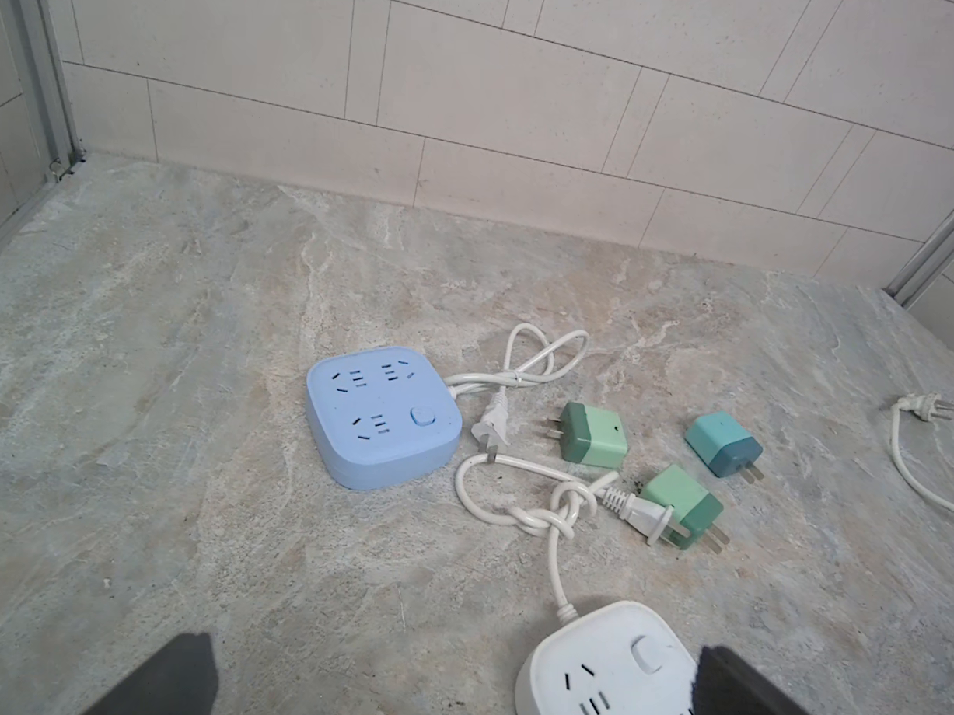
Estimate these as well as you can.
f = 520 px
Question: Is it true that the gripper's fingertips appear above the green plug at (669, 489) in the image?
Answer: No.

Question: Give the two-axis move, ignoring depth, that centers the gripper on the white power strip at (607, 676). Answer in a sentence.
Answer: Translate 3.2 inches to the right and 6.7 inches down.

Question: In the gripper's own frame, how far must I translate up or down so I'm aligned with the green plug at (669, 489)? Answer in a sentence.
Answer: In the gripper's own frame, the vertical correction needed to align with the green plug at (669, 489) is 6.3 inches down.

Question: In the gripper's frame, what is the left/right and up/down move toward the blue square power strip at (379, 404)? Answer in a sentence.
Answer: To center the blue square power strip at (379, 404) on the tool axis, the gripper moves 1.9 inches to the left and 4.0 inches down.

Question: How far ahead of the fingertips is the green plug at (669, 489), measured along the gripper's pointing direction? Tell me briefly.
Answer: Around 9.3 inches to go.

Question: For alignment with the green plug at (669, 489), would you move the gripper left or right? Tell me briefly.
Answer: Right for the green plug at (669, 489).

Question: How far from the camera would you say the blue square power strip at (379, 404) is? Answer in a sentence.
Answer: Its depth is about 14.3 inches.

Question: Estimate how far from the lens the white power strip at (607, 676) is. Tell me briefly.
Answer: About 10.6 inches from the camera.

